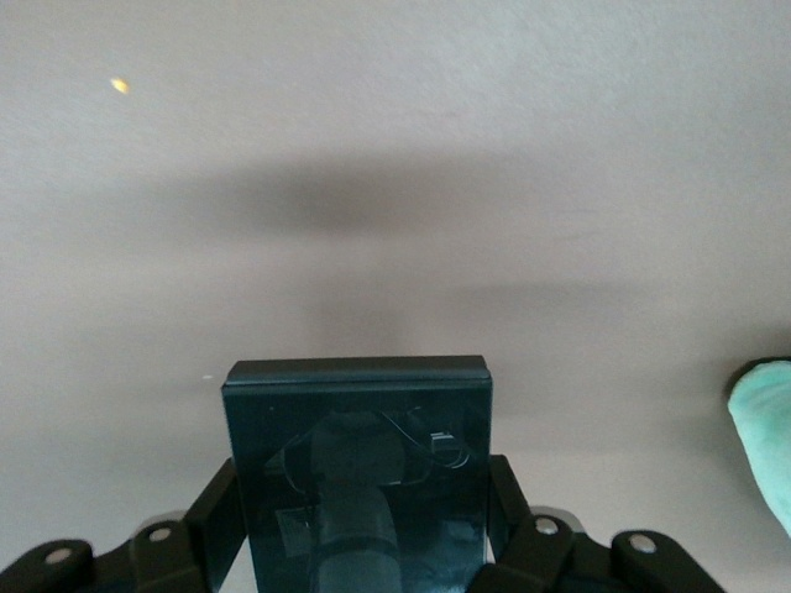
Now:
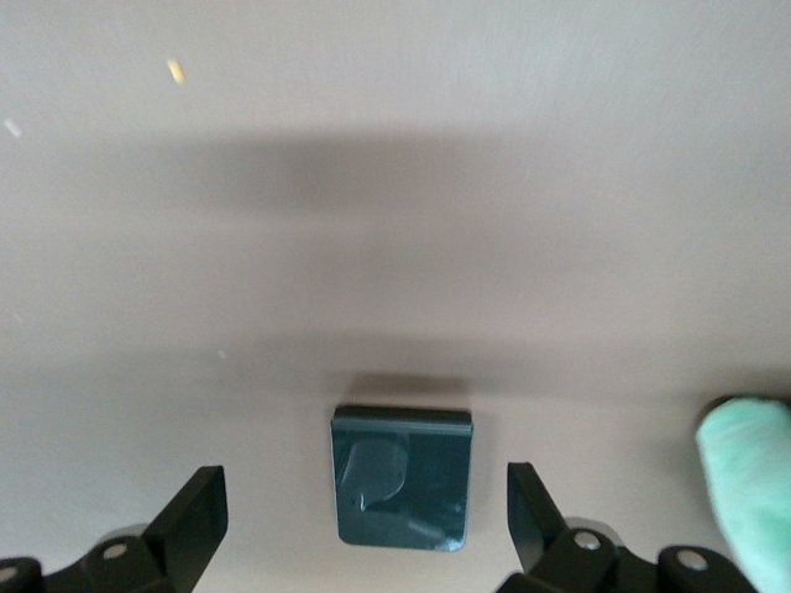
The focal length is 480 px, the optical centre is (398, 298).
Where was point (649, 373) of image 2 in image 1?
[664, 345]
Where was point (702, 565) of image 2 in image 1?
on the gripper
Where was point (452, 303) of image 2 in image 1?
[440, 294]
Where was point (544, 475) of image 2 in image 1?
[565, 470]
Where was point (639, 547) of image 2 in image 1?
[682, 540]
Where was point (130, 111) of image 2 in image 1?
[78, 134]
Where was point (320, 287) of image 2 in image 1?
[298, 294]
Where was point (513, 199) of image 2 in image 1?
[488, 173]
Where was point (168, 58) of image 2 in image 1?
[110, 76]
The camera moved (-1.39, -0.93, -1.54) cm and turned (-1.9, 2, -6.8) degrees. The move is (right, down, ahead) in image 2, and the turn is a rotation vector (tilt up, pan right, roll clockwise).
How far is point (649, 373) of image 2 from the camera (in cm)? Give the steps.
Same point in image 1: (664, 345)
Lens distortion: small
Without the rotation = (664, 345) rotated by (1.9, -2, 6.8) degrees = (635, 358)
Shift in y = 358 - 373 = -15 px
Pixels from centre = 358 - 298 = 60 px
Depth = (focal length * move down - pixels from centre * move ahead) / shift = (480 * (-0.93) - 60 * (-1.54)) / (-15) = (-446.4 - (-92.4)) / (-15) = -354 / (-15) = 23.6 cm
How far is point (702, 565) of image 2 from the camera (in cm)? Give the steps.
Same point in image 1: it moves with the camera, so can't triangulate
Estimated depth ≈ 9.2 cm
